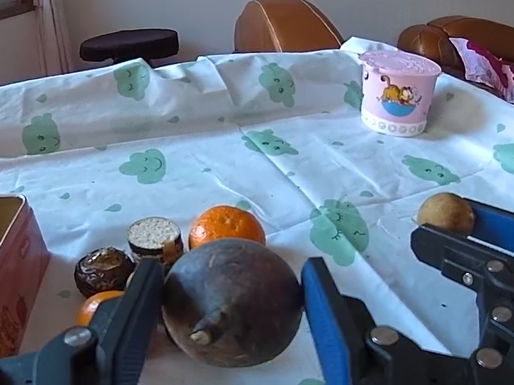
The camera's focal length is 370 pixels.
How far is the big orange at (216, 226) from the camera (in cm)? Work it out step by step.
True span ≈ 4.0 cm
Edges: (190, 228), (259, 223)
Span in the image = √((259 - 190)² + (228 - 223)²) = 69 px
Depth = focal length × true span / span in the image = 370 × 4.0 / 69 = 21.4 cm
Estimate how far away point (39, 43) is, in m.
1.996
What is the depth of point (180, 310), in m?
0.105
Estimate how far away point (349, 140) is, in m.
0.382
